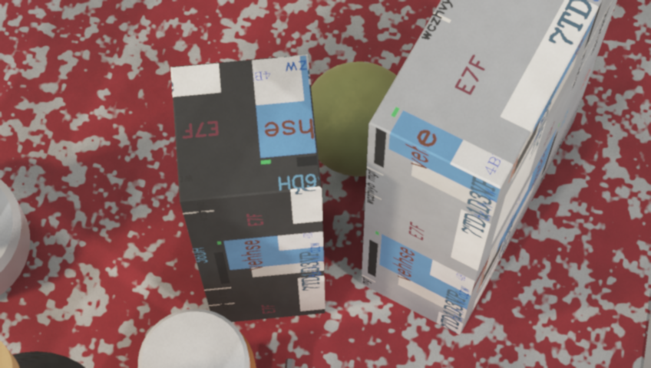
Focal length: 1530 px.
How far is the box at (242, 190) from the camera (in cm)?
69.4
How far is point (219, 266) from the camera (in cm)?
78.3
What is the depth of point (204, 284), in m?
0.809
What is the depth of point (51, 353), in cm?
68.0
